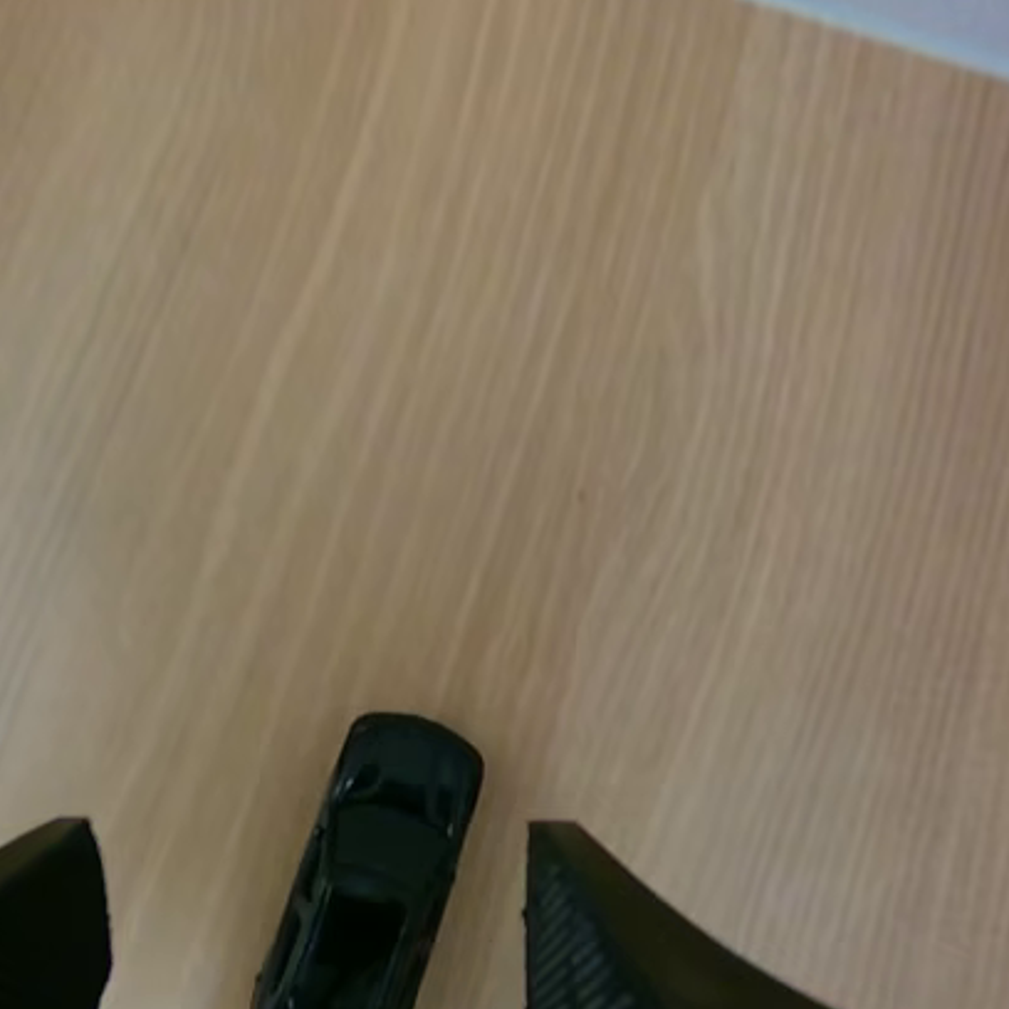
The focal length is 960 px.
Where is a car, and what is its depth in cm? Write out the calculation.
Location: (367, 906)
Edges: (294, 882), (435, 929)
Size in pixels = √((435 − 294)² + (929 − 882)²) = 149 px
Actual size ≈ 2.6 cm
Distance from the camera = focal length × actual size ÷ size in pixels = 960 × 2.6 ÷ 149 = 16.8 cm
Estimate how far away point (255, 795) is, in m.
0.19
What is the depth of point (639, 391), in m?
0.21
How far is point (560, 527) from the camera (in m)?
0.20
